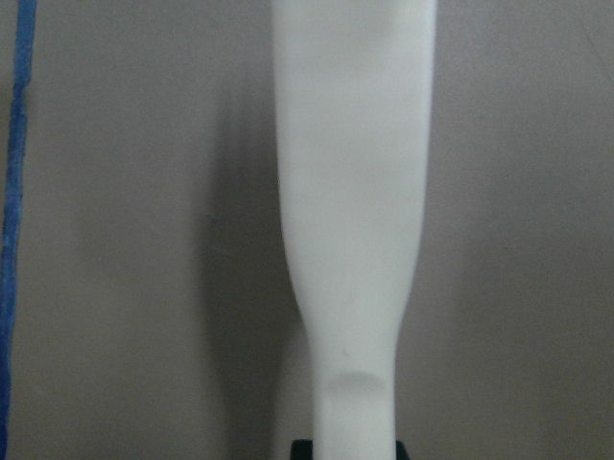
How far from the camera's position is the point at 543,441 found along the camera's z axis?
0.252 metres

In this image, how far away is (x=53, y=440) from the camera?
0.243 m

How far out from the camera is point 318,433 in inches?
5.21

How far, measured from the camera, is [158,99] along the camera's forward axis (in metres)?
0.240

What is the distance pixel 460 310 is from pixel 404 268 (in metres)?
0.126

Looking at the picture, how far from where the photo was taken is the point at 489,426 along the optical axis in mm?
250

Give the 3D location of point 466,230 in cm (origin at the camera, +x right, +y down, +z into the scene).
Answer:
(8.8, 0.1, 24.7)

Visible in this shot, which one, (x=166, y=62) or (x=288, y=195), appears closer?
(x=288, y=195)

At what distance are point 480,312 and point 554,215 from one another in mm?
69

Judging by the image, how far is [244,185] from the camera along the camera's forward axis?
0.795 ft

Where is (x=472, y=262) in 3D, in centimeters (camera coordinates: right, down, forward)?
(9.2, 1.9, 24.8)

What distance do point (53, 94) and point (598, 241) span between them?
31.1 cm

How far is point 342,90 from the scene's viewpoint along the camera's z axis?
132 mm

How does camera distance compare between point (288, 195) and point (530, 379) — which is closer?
point (288, 195)

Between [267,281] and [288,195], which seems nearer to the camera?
[288,195]

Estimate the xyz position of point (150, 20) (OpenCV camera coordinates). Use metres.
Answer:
(-0.085, -0.112, 0.239)

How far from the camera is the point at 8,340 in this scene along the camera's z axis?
24.1 cm

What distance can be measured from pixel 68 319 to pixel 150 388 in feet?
0.191

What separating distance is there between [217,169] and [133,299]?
0.278ft

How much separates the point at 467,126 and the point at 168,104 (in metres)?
0.164

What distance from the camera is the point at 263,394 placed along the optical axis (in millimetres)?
246
